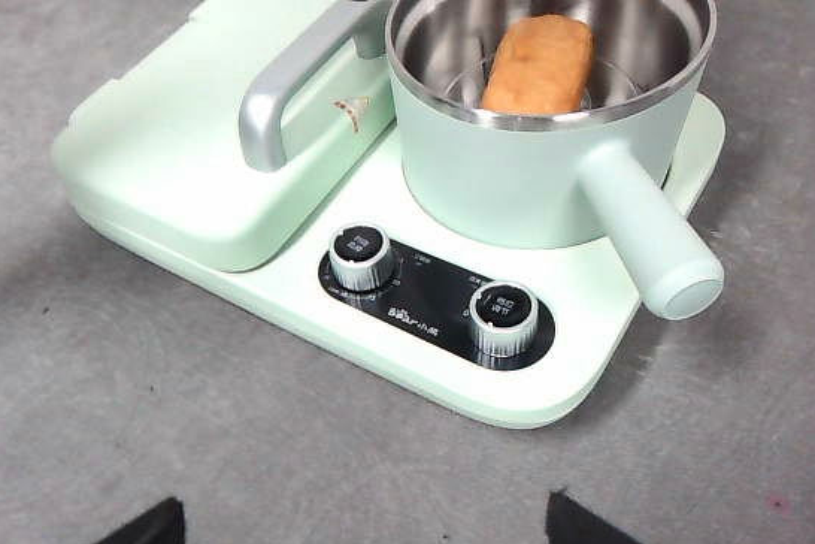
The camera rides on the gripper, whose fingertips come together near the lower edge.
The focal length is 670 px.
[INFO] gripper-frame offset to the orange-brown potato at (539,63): 0.082 metres to the right, 0.085 metres up, 0.242 metres forward.
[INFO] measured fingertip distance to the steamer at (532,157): 0.235 metres.
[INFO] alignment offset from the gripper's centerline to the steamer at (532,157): 0.077 metres to the right, 0.045 metres up.
